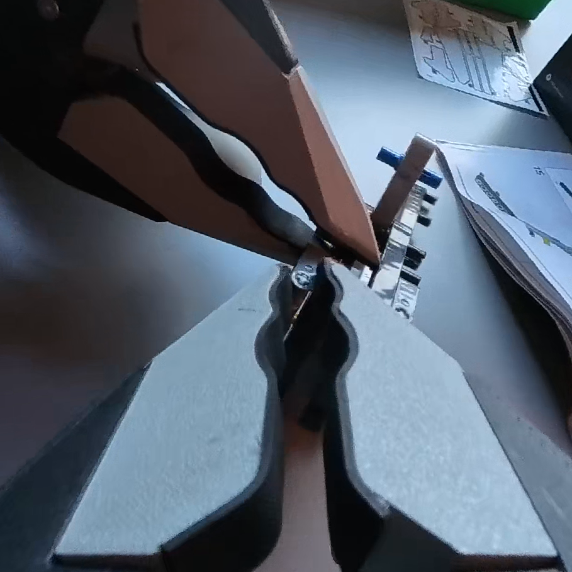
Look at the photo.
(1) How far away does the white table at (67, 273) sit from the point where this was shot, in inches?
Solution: About 7.8 in from the camera.
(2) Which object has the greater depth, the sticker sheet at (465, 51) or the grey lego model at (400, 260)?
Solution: The sticker sheet is further away.
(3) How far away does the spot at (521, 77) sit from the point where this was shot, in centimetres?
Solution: Looks like 40.5 cm.
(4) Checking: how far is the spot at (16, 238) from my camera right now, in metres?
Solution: Its depth is about 0.200 m.
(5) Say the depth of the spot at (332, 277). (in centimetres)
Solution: The camera is 12.8 cm from the spot at (332, 277).
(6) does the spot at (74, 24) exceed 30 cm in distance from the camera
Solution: No.
